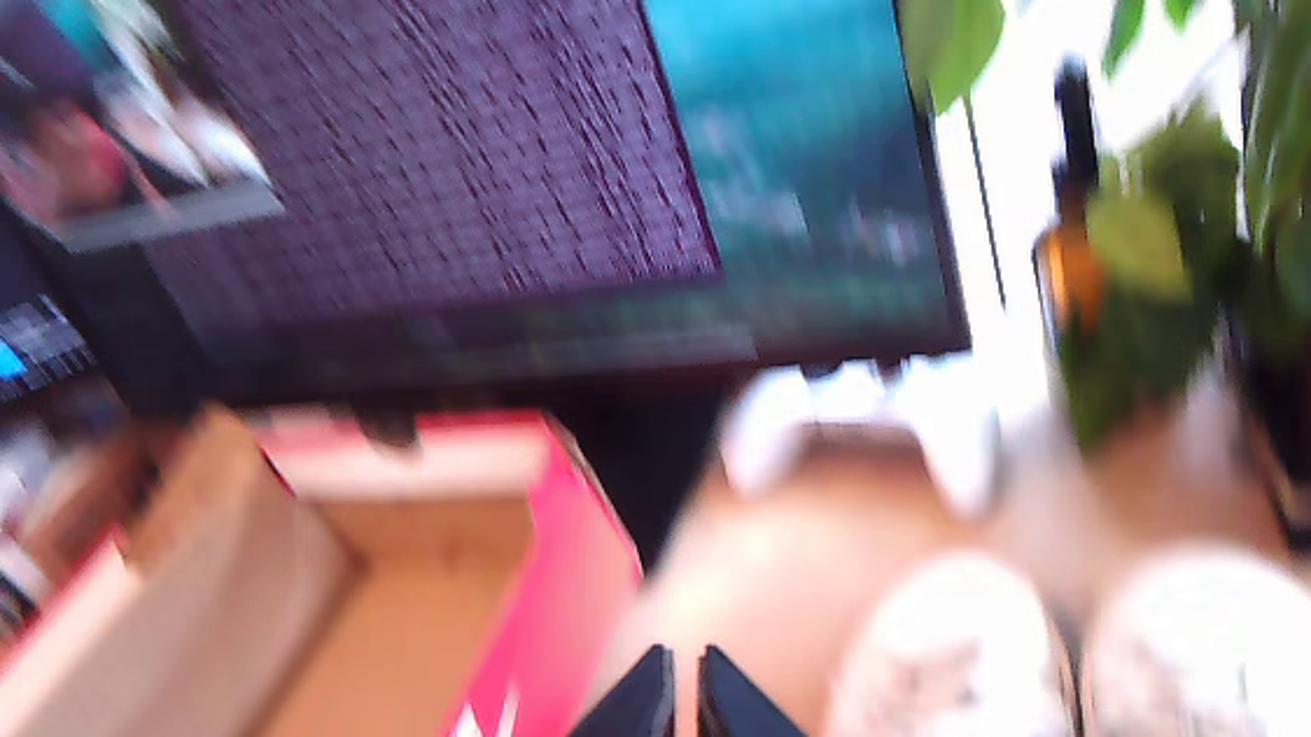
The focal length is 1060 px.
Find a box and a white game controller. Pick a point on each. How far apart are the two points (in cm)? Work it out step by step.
Box: at (344, 635), depth ≈ 63.3 cm
White game controller: at (936, 402), depth ≈ 54.2 cm
Gap in the image plane ≈ 35.6 cm
Depth gap = 63.3 − 54.2 = 9.1 cm
Straight-line distance = √(gap in the image plane² + depth gap²) = √(35.6² + 9.1²) = 36.7 cm
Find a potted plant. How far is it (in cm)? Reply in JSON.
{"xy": [1298, 283], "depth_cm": 37.4}
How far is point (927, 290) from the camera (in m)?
0.453
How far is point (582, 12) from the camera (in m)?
0.425
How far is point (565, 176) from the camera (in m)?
0.475
